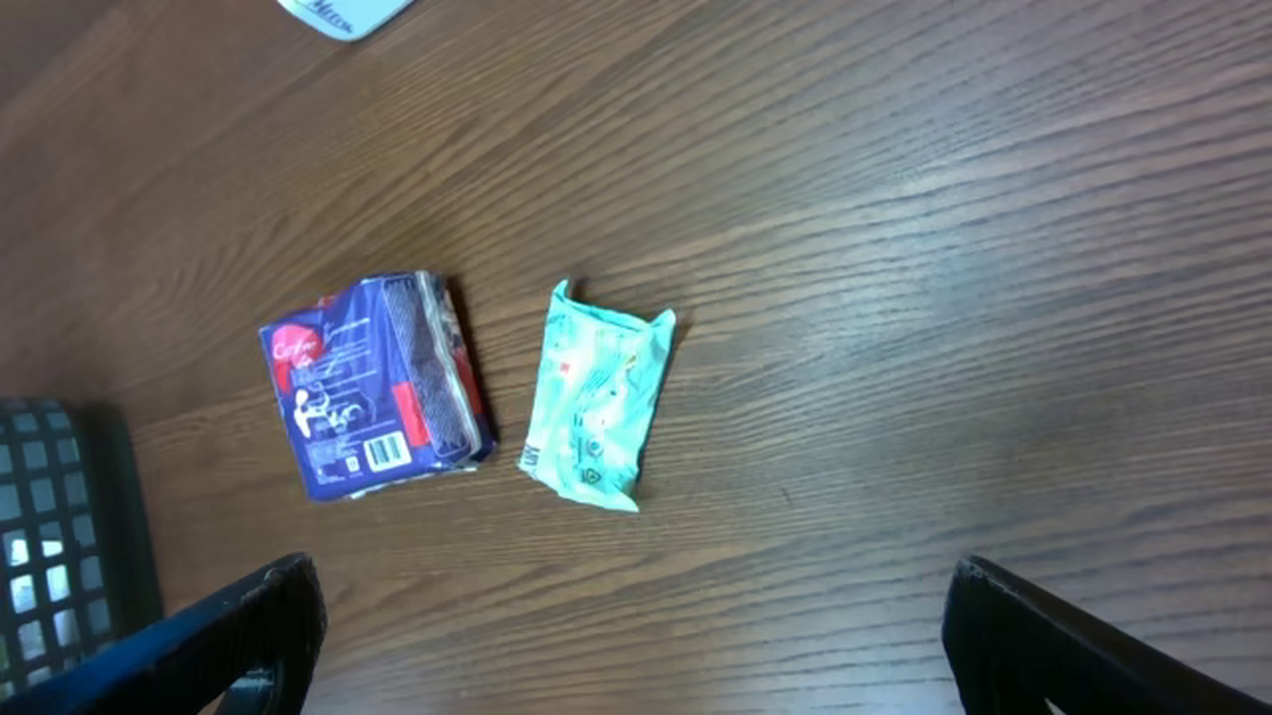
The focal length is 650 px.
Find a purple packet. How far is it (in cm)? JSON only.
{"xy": [380, 388], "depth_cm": 37.8}
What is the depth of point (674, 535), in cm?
35.9
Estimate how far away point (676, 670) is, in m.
0.362
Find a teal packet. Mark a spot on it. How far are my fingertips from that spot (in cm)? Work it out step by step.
Where the fingertips would meet: at (628, 591), depth ≈ 9.5 cm
Teal packet: at (597, 398), depth ≈ 34.4 cm
Ahead = object depth − fingertip depth = 34.4 − 9.5 = 24.9 cm
Right of the fingertips ≈ -1.7 cm
Down from the fingertips ≈ -1.2 cm
Straight-line distance = √(ahead² + right² + down²) = √(24.9² + (-1.7)² + (-1.2)²) = 25.0 cm
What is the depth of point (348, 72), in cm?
45.4
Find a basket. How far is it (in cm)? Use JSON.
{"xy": [60, 559], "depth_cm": 52.3}
